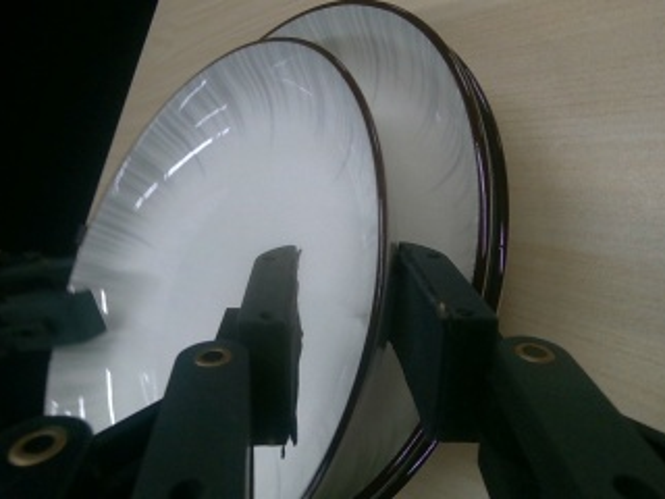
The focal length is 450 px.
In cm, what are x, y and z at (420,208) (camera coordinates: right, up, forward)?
(2.5, 1.2, 13.3)

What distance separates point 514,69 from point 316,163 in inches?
2.83

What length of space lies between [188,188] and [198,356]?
156mm

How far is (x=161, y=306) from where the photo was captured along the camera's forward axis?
20.6 cm

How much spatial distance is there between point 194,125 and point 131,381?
0.12 m

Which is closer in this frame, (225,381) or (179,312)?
(225,381)

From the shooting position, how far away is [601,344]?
0.12 meters

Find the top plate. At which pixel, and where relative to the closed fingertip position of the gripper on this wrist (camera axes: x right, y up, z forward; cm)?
[229, 175], offset (-4.7, 4.1, 8.5)

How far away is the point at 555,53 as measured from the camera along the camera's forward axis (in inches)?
5.61

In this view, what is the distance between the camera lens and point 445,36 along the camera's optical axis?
0.571ft

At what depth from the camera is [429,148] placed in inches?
5.27

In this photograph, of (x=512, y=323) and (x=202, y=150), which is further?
(x=202, y=150)

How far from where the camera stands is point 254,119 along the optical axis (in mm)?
184

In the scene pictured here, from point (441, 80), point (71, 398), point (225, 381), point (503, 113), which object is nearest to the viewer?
point (225, 381)

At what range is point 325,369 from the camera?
136mm

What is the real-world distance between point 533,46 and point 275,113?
92 mm

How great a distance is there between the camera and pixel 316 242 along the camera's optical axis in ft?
0.53

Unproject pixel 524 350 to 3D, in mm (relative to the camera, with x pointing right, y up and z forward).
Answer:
(30, -16, 73)
